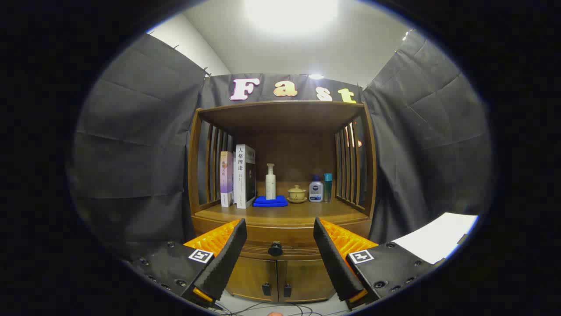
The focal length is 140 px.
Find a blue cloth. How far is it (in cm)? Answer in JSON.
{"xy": [279, 202], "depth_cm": 53.3}
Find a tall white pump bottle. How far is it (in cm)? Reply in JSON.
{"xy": [269, 177], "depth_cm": 59.7}
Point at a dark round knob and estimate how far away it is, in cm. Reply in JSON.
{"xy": [275, 250], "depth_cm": 29.6}
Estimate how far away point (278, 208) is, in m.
0.50
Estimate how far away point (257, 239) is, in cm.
33.0
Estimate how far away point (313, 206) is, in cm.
53.1
